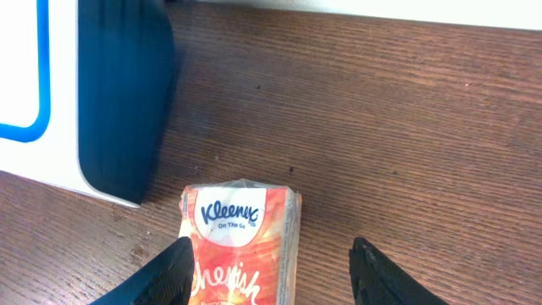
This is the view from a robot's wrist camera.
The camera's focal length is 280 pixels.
**Question:** Depth to the point at [229, 134], please. Report lengths in cm.
**Answer:** ~15.9 cm.

**Question:** What's the depth of the point at [57, 69] in this frame? Report lengths in cm.
**Answer:** ~10.1 cm.

**Question:** What's the depth to the point at [472, 198]? Report lengths in cm.
**Answer:** ~12.2 cm.

**Question:** For this image, determine the depth of the point at [58, 55]. Report lengths in cm.
**Answer:** ~10.0 cm.

**Question:** Give me the range from the camera to the point at [90, 163]. Report lengths in cm.
**Answer:** ~11.5 cm.

**Question:** What is the depth value of the point at [373, 228]? Report lengths in cm.
**Answer:** ~12.9 cm.

